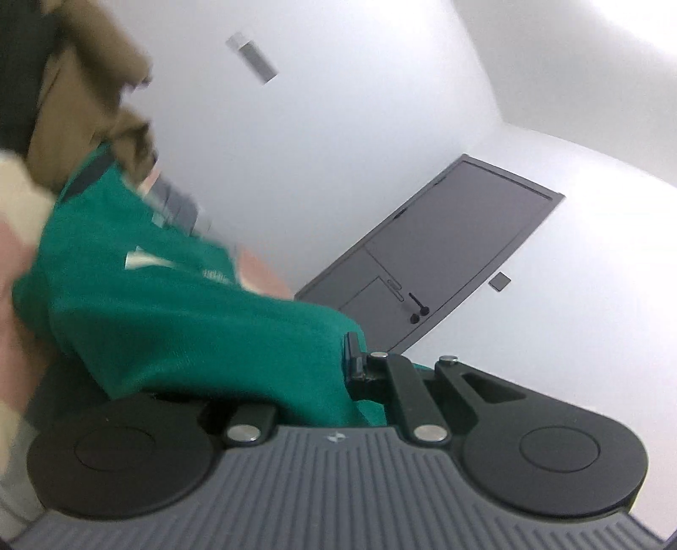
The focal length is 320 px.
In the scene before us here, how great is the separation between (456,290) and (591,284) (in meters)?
0.799

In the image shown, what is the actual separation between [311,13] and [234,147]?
3.249 ft

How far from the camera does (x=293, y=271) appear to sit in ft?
7.859

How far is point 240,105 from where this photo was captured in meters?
1.637

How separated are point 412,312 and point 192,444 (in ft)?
6.096

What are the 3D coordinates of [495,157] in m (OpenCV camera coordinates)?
(1.285, -0.926, 2.271)

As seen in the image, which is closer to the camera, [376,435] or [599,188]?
[376,435]

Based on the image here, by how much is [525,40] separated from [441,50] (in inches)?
26.28

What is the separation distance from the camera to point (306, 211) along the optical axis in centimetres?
218.6

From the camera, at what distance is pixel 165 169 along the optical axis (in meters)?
1.629

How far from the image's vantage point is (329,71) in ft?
5.682

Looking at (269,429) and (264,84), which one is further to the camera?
(264,84)

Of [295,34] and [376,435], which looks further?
[295,34]

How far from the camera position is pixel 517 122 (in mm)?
2278

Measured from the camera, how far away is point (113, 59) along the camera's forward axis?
1.183ft

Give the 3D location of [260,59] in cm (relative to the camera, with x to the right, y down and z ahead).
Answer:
(-46.0, -123.7, 152.9)

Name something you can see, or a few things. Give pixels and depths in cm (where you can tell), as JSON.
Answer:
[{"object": "grey door", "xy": [440, 254], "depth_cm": 199.6}, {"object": "large green garment", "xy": [169, 305]}]

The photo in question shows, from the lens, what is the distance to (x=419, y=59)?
189.8 cm
